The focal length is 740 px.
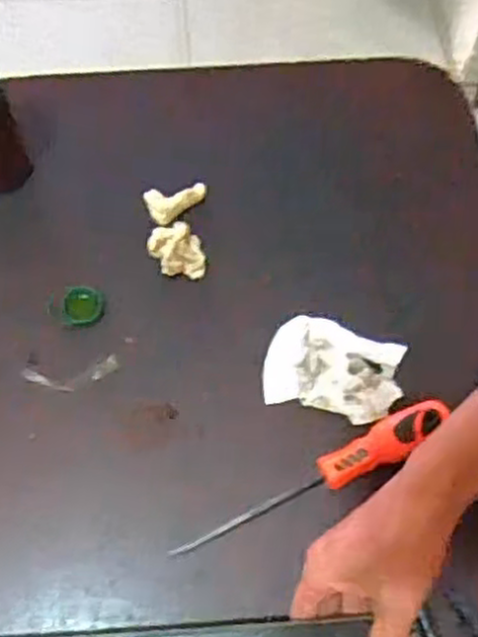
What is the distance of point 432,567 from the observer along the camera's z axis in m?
0.432

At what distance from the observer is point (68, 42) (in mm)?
1665

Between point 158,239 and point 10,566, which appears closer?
point 10,566

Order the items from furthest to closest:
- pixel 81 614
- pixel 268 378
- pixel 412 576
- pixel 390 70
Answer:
pixel 390 70 > pixel 268 378 > pixel 81 614 > pixel 412 576

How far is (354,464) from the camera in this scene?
541 millimetres

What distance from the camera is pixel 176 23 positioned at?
5.493 feet

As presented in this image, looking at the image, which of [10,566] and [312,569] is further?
[10,566]

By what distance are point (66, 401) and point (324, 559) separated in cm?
23.1

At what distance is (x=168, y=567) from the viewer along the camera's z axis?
52.8 cm

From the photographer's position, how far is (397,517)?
443 mm

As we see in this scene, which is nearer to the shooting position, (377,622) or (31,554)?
(377,622)

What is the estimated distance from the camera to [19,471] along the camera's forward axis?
548 mm

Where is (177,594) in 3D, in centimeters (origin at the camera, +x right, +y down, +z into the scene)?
(-4.4, 19.6, 52.4)

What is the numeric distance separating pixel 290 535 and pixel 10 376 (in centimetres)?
25.8

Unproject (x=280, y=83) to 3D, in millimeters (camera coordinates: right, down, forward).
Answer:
(42, -233, 739)

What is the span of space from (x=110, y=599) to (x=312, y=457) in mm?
178

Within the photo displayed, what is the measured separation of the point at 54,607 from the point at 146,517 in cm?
8.7

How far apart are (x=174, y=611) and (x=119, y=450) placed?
12.1 centimetres

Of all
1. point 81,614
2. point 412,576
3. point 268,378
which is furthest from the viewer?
point 268,378

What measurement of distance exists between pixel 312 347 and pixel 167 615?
22.0 centimetres

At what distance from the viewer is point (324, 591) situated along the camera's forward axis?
46.6 cm

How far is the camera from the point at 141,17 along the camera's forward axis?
5.456 feet

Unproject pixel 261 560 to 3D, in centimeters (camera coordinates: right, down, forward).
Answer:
(1.8, 19.4, 59.2)
